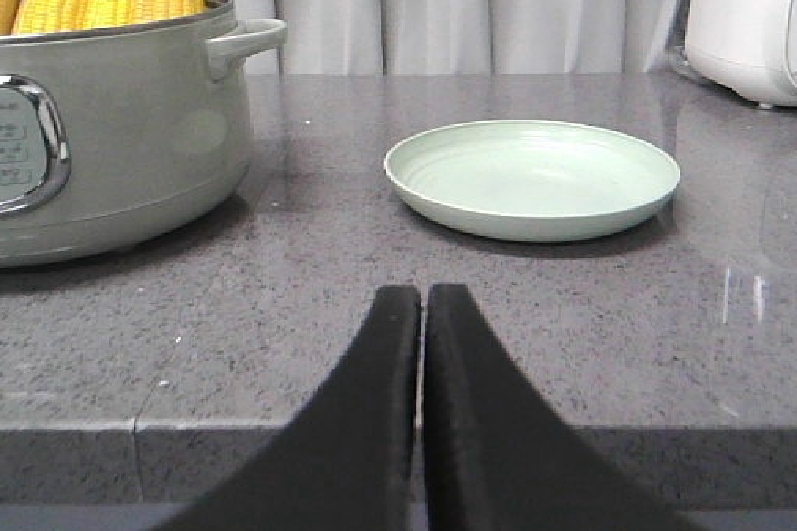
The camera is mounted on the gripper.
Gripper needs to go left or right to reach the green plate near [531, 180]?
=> Right
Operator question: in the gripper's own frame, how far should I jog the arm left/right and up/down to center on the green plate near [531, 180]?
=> Right 3.1 in, then down 5.9 in
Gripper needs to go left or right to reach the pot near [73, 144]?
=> Left
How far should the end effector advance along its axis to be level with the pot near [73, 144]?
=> Approximately 11.0 in
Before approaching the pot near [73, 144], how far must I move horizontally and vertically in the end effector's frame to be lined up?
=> Left 7.0 in, then down 2.8 in
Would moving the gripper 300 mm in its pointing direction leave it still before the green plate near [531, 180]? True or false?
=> True
